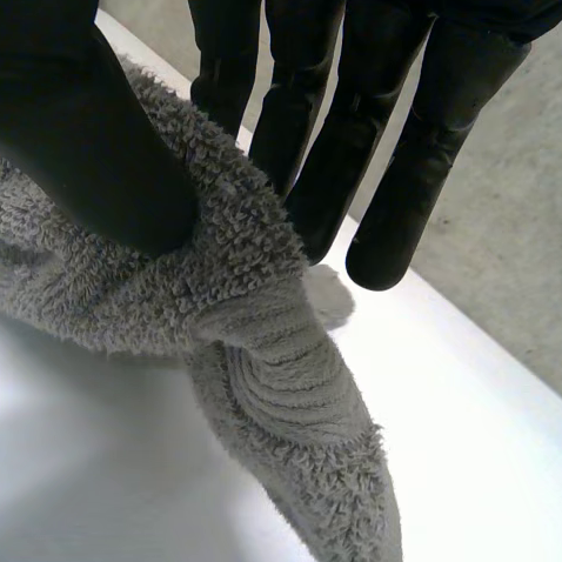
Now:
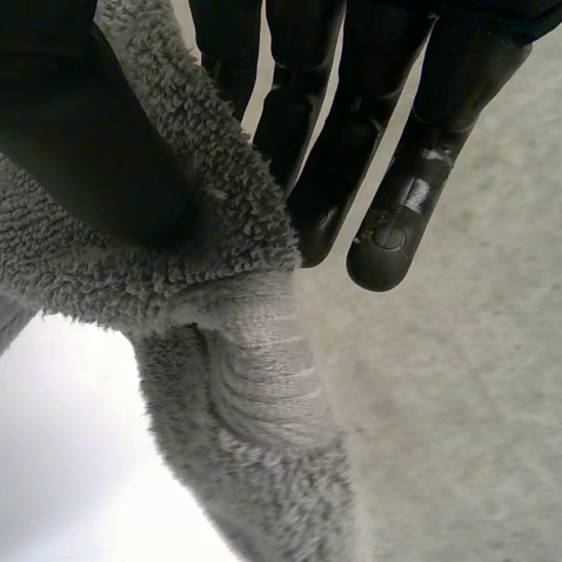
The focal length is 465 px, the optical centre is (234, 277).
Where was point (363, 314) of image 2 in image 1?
[550, 162]
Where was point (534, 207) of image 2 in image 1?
out of view
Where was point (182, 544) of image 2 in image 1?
[492, 490]
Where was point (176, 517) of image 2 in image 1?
[464, 455]
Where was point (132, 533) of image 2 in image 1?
[429, 484]
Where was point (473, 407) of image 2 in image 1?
out of view
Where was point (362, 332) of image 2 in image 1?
[556, 184]
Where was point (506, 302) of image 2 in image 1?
out of view
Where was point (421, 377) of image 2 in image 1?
out of view
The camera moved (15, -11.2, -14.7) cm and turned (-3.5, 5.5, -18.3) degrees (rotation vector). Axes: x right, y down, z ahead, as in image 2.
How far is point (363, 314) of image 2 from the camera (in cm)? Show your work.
Same point in image 1: (550, 162)
Lens distortion: small
Without the rotation = (550, 162) rotated by (3.5, -5.5, 18.3) degrees = (515, 233)
Parallax in x = 515 - 363 = 152 px
Pixels from centre = 515 - 234 = 281 px
Depth = (focal length × move right - pixels from centre × move ahead) / parallax = (465 × 15 - 281 × (-14.7)) / 152 = (6975 - (-4130.7)) / 152 = 11105.7 / 152 = 73.1 cm
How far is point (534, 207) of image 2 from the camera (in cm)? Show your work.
Same point in image 1: out of view, so can't triangulate
Estimated depth ≈ 60.7 cm
